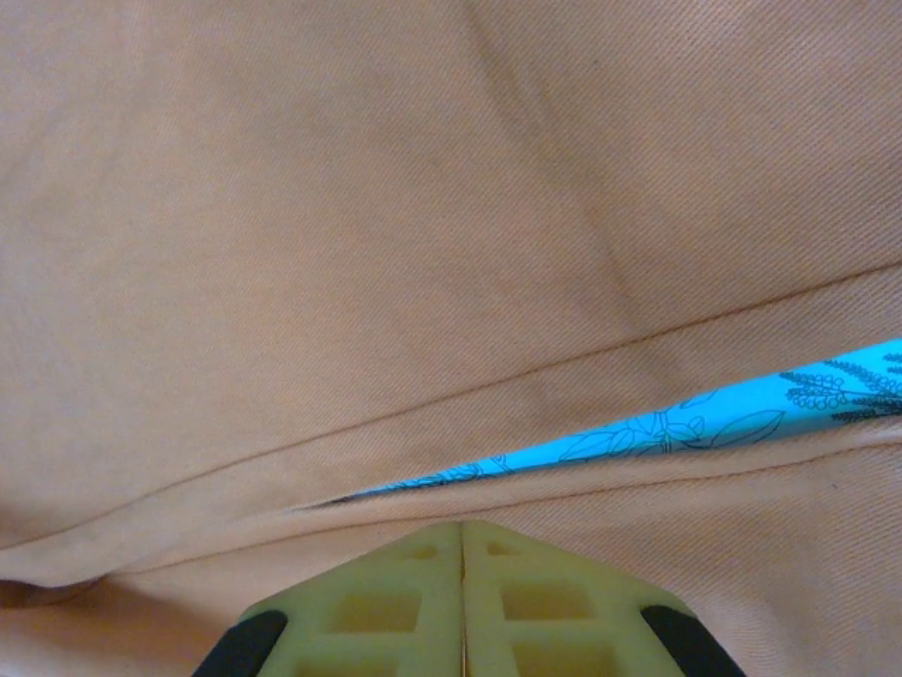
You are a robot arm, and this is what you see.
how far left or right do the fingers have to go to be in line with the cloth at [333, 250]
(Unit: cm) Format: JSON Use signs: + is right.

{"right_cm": -4.0}

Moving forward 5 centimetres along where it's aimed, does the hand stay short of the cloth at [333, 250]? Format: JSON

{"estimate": true}

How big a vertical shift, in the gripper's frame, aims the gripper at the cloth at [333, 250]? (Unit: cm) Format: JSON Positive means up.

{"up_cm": 2.2}

